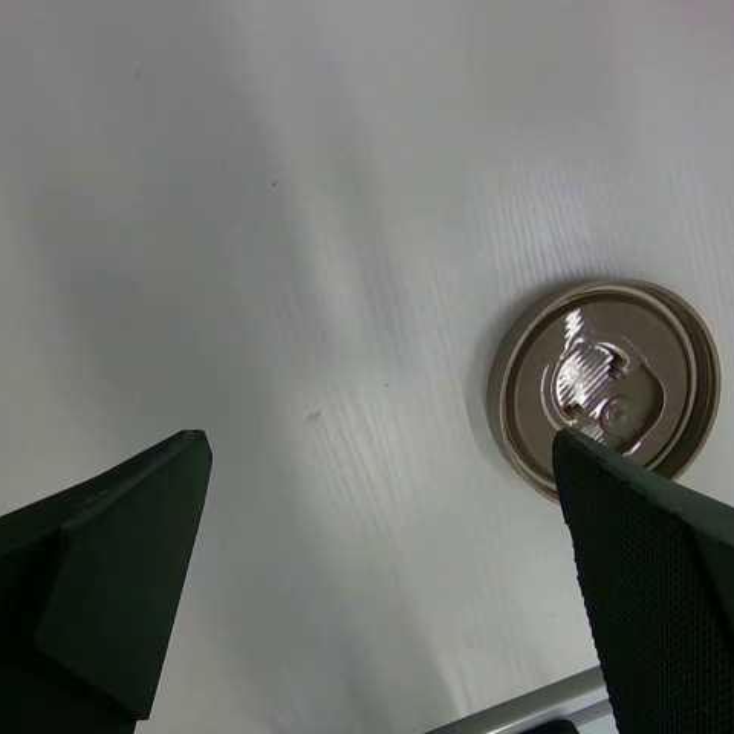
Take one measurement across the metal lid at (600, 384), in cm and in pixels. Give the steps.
True span ≈ 11.8 cm
Edges: (489, 406), (718, 362)
Span in pixels = √((718 - 489)² + (406 - 362)²) = 233 px
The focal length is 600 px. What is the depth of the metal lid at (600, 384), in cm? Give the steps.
Depth = focal length · true span / span in pixels = 600 · 11.8 / 233 = 30.4 cm
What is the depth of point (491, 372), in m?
0.291
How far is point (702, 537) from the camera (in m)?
0.080
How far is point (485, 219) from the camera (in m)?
0.278
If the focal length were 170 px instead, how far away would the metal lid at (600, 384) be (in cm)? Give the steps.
Depth = focal length · true span / span in pixels = 170 · 11.8 / 233 = 8.6 cm
